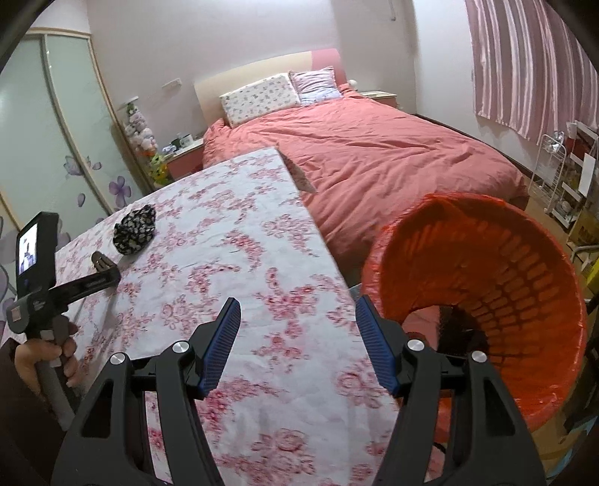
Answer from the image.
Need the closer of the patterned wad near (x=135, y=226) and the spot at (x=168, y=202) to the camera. The patterned wad near (x=135, y=226) is the nearer one.
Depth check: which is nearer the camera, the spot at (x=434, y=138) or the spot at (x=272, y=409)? the spot at (x=272, y=409)
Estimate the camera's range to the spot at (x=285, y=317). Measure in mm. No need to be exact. It's about 170 mm away.
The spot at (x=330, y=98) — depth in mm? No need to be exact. 1821 mm.
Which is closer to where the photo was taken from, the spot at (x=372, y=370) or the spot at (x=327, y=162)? The spot at (x=372, y=370) is closer to the camera.
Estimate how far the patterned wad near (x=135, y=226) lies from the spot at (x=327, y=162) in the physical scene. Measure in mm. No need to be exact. Somewhere around 792 mm.
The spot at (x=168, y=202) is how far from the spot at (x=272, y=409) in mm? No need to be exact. They're about 383 mm apart.
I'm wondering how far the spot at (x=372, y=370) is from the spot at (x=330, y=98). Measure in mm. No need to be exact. Around 2227 mm, point to point.
